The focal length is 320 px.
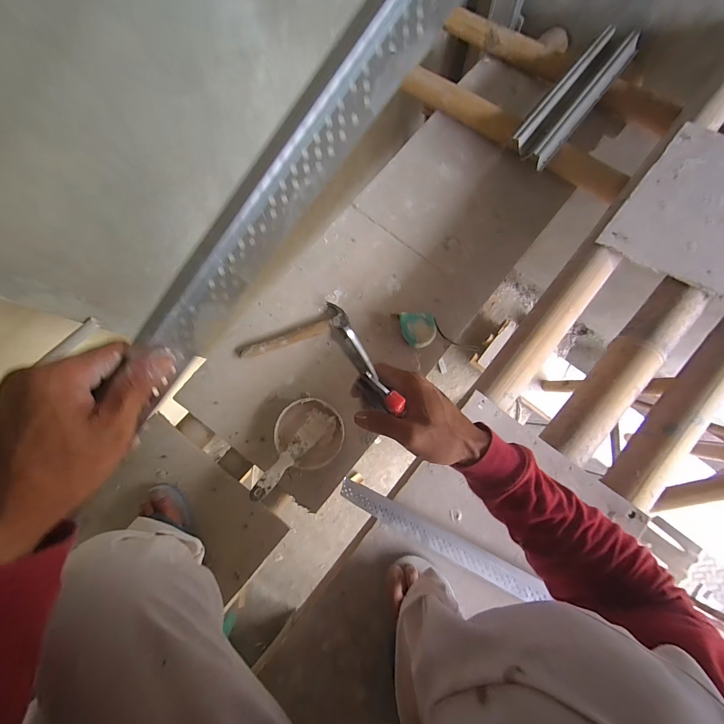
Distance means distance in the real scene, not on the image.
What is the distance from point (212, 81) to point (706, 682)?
0.770m

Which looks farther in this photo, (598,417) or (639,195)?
(639,195)

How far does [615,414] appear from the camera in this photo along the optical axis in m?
0.517

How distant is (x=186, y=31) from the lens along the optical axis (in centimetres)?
43.2

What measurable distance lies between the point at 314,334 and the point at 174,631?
54.7 centimetres

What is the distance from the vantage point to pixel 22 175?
1.306ft

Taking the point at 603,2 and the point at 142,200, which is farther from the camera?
the point at 603,2

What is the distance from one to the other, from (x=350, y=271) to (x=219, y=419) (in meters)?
0.463

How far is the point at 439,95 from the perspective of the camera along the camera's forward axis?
818 millimetres

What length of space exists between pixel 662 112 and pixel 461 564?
107.8 centimetres

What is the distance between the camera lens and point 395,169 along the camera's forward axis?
0.818 m

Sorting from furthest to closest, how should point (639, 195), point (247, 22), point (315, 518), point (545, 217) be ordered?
point (315, 518), point (545, 217), point (639, 195), point (247, 22)

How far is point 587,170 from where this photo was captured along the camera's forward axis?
742mm

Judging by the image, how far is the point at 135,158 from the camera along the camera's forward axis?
0.481 m

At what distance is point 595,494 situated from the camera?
1.592 feet

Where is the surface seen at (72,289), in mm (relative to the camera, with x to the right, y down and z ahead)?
(-491, -123, 536)

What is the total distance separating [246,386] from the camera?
721 millimetres

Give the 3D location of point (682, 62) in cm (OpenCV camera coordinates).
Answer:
(82.7, -77.3, 81.6)

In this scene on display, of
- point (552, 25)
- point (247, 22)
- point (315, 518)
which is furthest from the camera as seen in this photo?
point (315, 518)

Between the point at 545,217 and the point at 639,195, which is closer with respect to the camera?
the point at 639,195

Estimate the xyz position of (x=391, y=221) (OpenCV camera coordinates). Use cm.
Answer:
(7.5, -35.5, 79.8)

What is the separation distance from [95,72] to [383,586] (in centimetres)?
79.1

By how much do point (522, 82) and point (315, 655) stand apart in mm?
1349
